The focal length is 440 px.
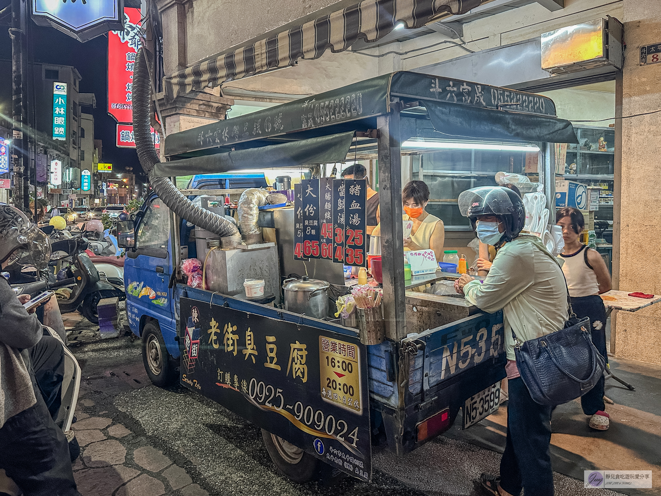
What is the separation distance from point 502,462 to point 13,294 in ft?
10.7

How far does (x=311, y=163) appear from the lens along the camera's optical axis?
9.52ft

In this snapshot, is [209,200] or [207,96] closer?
[209,200]

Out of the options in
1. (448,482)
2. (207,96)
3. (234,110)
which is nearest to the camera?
(448,482)

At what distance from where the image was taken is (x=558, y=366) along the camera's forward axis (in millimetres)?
2572

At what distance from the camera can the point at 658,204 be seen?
215 inches

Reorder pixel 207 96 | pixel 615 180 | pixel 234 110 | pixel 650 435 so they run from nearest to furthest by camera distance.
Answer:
pixel 650 435 < pixel 615 180 < pixel 207 96 < pixel 234 110

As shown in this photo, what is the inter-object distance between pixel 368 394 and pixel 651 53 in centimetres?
572

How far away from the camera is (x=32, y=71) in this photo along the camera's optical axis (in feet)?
35.8

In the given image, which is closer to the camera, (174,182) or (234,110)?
(174,182)

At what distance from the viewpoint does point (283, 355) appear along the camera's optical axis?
3225 mm

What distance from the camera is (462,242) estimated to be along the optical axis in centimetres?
934

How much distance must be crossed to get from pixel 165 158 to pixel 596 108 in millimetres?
8612

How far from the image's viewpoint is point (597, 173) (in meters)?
8.87

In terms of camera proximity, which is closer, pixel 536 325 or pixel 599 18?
pixel 536 325

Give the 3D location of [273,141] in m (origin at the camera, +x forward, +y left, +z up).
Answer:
(4.67, 0.61, 1.13)

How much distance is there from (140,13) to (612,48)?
875cm

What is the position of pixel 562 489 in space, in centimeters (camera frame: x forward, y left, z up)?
(321, -170, -176)

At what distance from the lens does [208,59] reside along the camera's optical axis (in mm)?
7418

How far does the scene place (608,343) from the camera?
258 inches

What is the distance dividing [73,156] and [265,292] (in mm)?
56853

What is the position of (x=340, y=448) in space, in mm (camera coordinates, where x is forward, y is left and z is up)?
(2824, -62, -1288)

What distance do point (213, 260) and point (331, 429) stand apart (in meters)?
1.93
